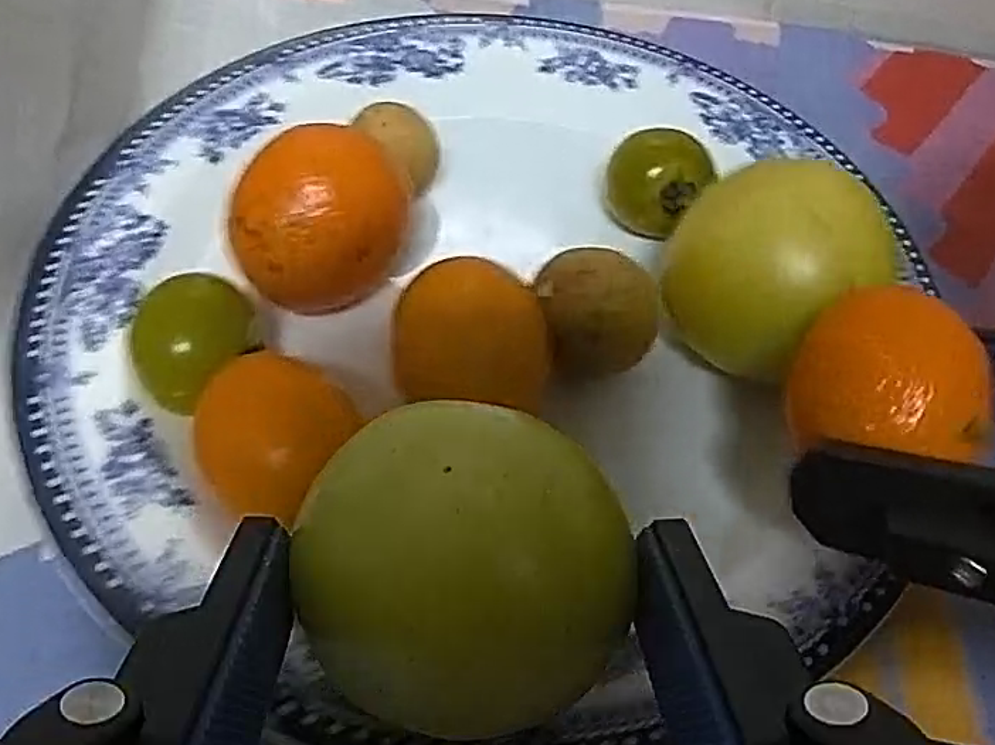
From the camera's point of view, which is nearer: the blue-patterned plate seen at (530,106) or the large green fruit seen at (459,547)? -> The large green fruit sits closer.
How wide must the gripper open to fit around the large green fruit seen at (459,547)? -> Somewhere near 44 millimetres.
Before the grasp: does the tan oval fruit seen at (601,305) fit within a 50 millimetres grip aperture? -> yep
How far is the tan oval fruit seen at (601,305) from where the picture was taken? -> I'd say 174 millimetres.
